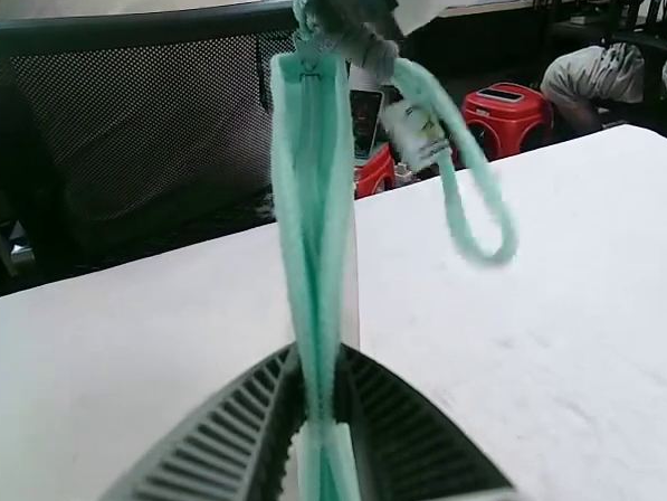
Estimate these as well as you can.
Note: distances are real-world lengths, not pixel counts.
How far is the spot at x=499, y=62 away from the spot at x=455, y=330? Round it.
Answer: 227 cm.
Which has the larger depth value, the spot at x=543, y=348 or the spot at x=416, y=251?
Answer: The spot at x=416, y=251.
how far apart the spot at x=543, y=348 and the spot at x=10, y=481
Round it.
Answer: 34 cm.
